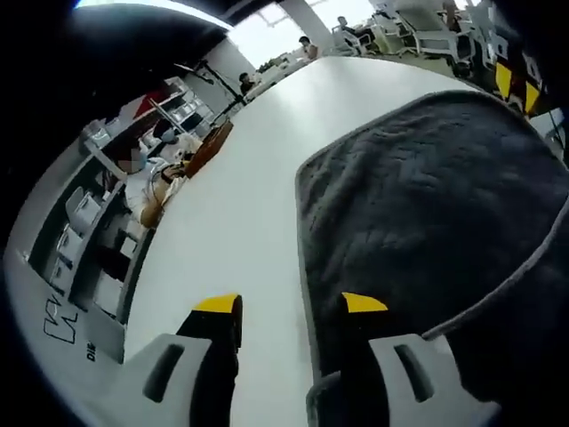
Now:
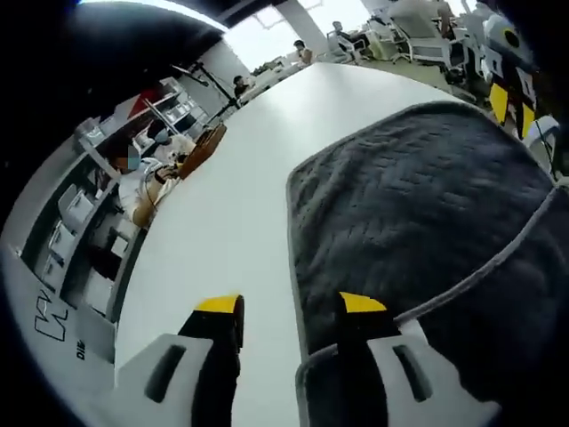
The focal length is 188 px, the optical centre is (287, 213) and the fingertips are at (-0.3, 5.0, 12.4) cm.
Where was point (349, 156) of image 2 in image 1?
[364, 148]
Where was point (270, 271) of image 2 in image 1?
[278, 274]
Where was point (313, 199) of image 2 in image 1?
[325, 196]
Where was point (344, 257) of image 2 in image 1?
[361, 262]
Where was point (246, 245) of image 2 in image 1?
[253, 245]
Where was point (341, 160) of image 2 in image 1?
[356, 153]
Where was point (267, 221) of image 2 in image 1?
[275, 220]
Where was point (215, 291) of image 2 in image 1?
[220, 292]
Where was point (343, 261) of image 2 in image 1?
[359, 266]
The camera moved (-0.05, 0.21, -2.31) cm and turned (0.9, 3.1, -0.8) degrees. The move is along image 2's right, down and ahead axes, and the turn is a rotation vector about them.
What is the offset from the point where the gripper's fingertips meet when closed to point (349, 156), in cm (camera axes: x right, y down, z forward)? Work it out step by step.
Same point in image 1: (364, 148)
Lens distortion: small
With the camera's turn undone = (364, 148) rotated by (-0.9, -3.1, 0.8) degrees = (353, 154)
Parallax in x = 353 - 349 = 4 px, too small to triangulate
Estimated depth ≈ 23.2 cm
Right of the camera ≈ 8.3 cm
Down from the camera ≈ -7.6 cm
From the fingertips = (right, down, depth) - fingertips = (8.3, -7.6, 23.2) - (-0.3, 5.0, 12.4) = (8.6, -12.6, 10.8) cm
Would the fingertips close on that exact spot? no
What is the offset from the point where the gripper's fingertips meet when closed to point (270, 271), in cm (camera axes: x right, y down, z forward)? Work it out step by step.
Same point in image 1: (278, 274)
Lens distortion: small
With the camera's turn undone = (278, 274) rotated by (-0.9, -3.1, 0.8) degrees = (267, 277)
Parallax in y = 277 - 271 = 6 px, too small to triangulate
Estimated depth ≈ 20.6 cm
Right of the camera ≈ -1.9 cm
Down from the camera ≈ 6.6 cm
From the fingertips = (right, down, depth) - fingertips = (-1.9, 6.6, 20.6) - (-0.3, 5.0, 12.4) = (-1.6, 1.6, 8.2) cm
Would the fingertips close on that exact spot? no
